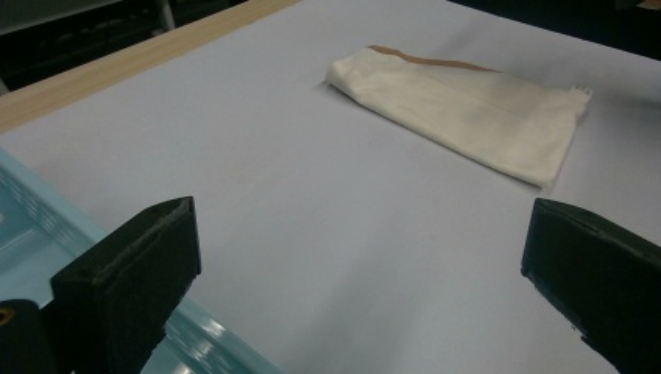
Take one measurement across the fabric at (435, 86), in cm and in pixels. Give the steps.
Actual size ≈ 22.6 cm
Endpoints: (353, 54), (570, 141)
Size in the image = sqrt((570 - 353)^2 + (141 - 54)^2) = 234 px
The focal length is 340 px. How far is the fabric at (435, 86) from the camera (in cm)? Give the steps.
Depth = focal length * actual size / size in the image = 340 * 22.6 / 234 = 32.8 cm
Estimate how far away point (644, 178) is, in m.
0.302
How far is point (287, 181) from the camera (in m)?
0.268
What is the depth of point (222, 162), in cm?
27.7
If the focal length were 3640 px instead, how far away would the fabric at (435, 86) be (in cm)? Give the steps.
Depth = focal length * actual size / size in the image = 3640 * 22.6 / 234 = 351.6 cm
